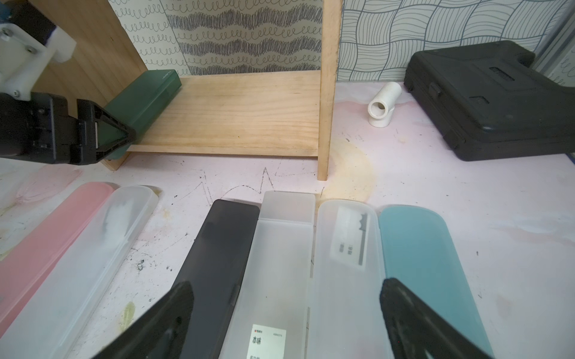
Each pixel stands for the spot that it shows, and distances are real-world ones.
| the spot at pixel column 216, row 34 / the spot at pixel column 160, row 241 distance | 461 mm |
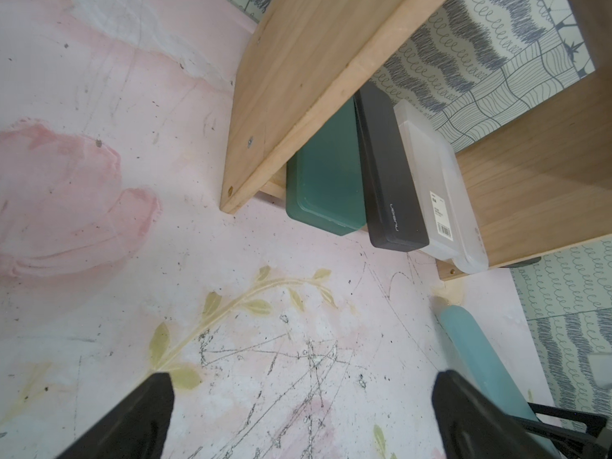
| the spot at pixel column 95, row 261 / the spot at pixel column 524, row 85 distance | 729 mm |
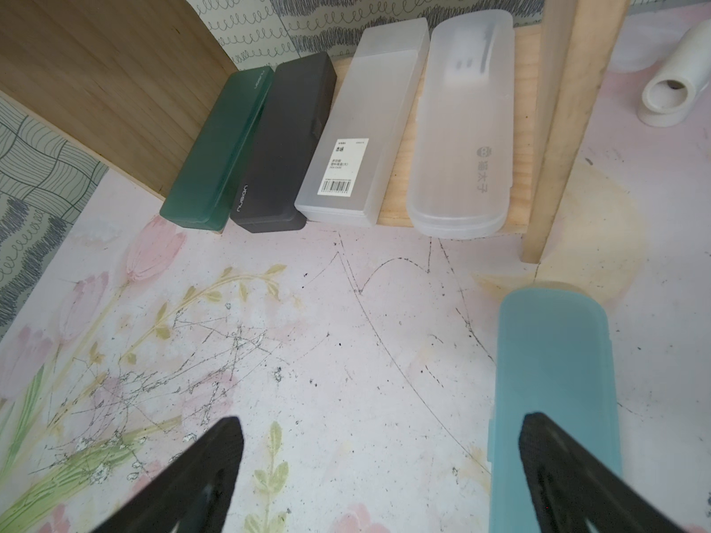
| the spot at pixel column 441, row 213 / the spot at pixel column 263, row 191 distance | 166 mm |
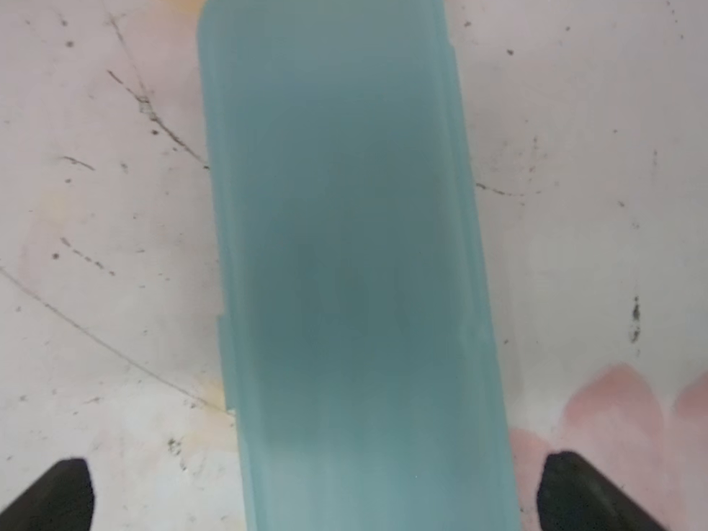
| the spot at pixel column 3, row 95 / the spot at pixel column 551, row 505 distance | 190 mm |
